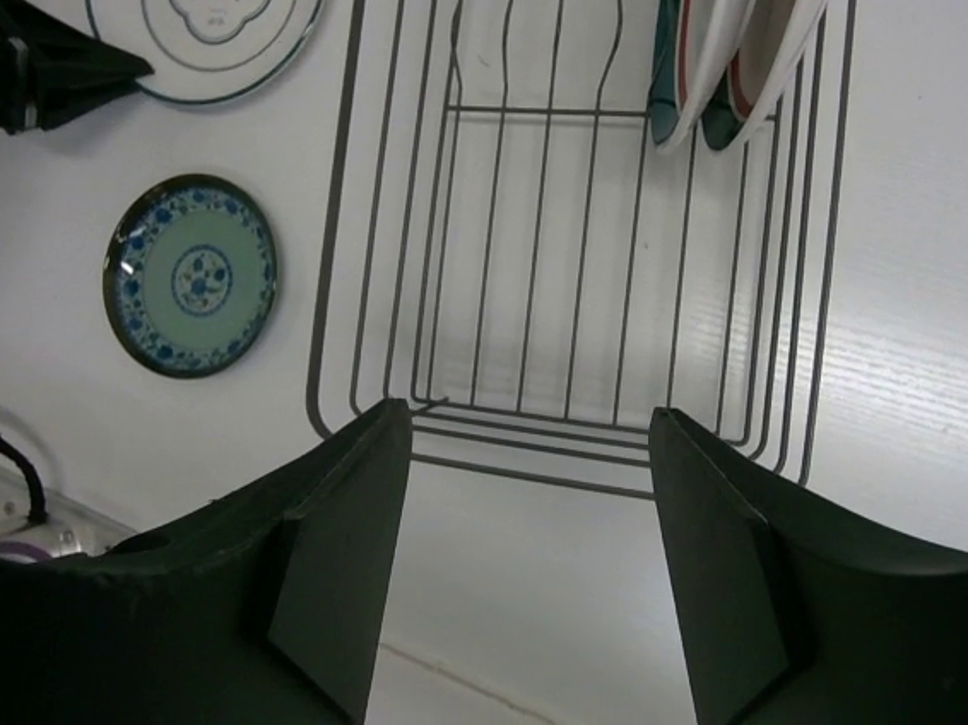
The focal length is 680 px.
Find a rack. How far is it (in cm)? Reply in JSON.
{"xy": [537, 279], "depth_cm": 44.1}
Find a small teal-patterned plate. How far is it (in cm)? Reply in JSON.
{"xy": [192, 262], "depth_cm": 50.4}
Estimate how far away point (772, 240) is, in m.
0.41
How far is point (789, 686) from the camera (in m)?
0.07
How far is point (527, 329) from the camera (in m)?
0.44
